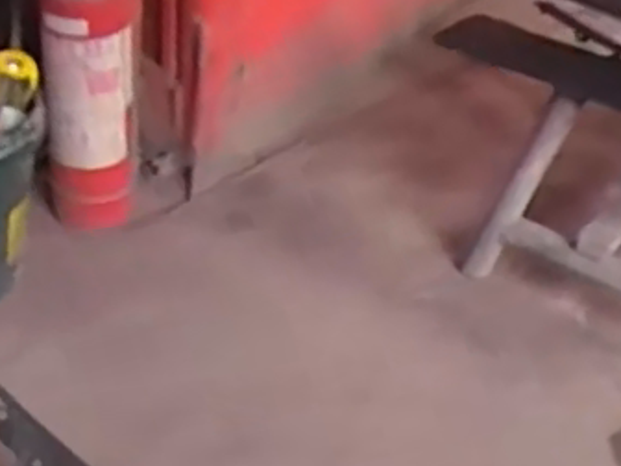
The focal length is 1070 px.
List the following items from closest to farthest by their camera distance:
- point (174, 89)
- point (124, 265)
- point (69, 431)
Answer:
point (69, 431), point (124, 265), point (174, 89)

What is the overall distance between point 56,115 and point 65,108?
23 millimetres

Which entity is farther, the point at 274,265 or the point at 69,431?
the point at 274,265

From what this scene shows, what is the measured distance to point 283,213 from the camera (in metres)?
1.788

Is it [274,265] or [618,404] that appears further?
[274,265]

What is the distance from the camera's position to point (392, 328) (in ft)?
5.379

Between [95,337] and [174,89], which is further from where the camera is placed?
[174,89]

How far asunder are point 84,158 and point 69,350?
1.084 ft

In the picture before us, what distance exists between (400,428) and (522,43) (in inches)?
22.70

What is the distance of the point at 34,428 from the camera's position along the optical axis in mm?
1219

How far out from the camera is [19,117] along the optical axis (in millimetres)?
1451

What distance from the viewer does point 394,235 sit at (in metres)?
1.761

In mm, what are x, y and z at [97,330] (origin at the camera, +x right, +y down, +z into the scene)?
(-305, 138, 1506)

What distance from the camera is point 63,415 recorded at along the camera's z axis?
4.412 ft

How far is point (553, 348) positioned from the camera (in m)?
1.622

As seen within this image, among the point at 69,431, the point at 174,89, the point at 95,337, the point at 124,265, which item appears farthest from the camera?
the point at 174,89

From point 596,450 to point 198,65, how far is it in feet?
2.954

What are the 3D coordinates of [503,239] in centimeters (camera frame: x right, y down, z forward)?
(29.4, 1.0, 163.8)

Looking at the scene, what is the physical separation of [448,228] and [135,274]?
1.721 feet

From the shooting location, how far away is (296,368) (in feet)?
5.019

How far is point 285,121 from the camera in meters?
1.998

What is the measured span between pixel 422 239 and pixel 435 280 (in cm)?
10.1

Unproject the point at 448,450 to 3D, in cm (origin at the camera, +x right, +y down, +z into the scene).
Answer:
(18.4, 29.0, 142.4)
